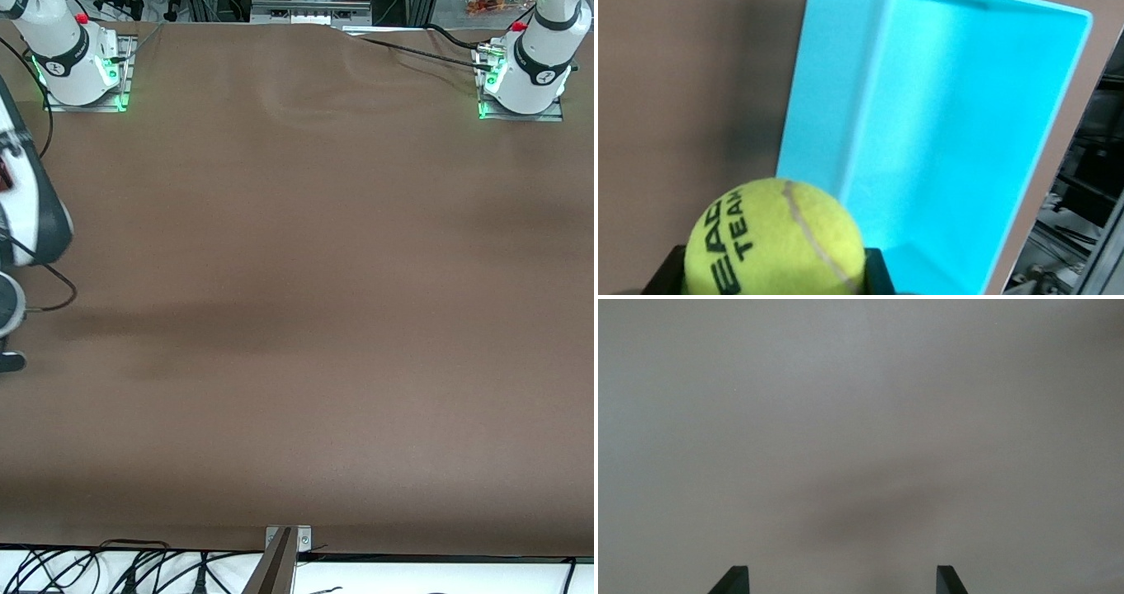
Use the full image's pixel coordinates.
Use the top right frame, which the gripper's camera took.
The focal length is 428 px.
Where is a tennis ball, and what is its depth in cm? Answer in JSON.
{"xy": [773, 278], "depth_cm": 12.1}
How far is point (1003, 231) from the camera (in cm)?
44.4
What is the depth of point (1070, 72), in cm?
38.9
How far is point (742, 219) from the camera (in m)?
0.132
